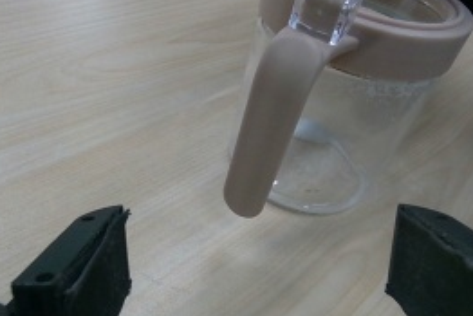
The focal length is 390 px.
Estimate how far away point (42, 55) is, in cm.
24.4
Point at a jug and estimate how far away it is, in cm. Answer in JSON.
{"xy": [358, 42], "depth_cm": 12.4}
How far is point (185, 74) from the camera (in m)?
0.26
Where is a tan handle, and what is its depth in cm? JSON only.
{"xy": [296, 56], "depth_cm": 11.3}
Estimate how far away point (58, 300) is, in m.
0.06
